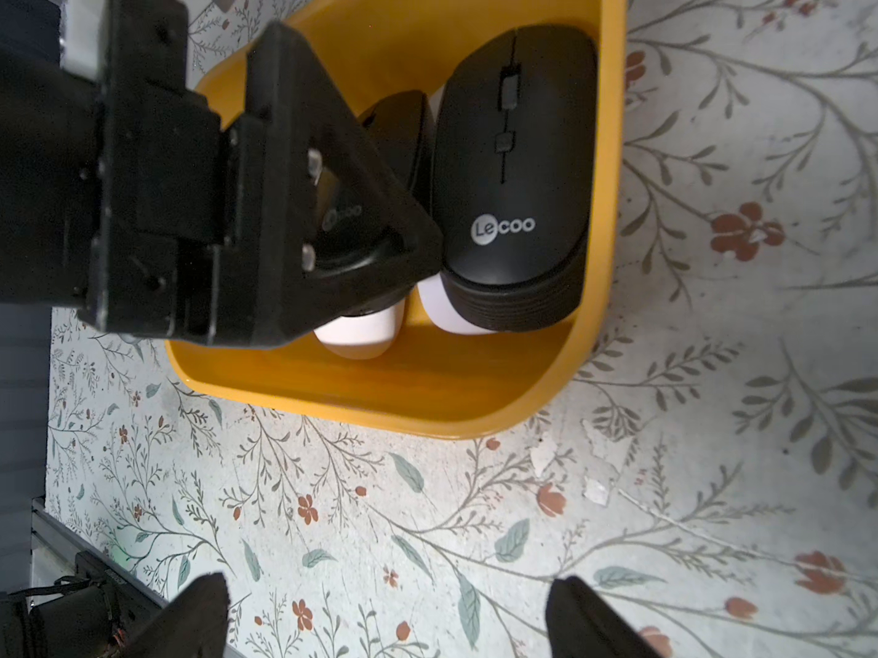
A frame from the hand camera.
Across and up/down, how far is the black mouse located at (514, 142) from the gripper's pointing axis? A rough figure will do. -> right by 4 centimetres, then up by 9 centimetres
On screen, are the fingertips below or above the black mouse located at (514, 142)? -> below
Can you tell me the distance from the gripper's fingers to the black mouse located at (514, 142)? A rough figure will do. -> 13 centimetres
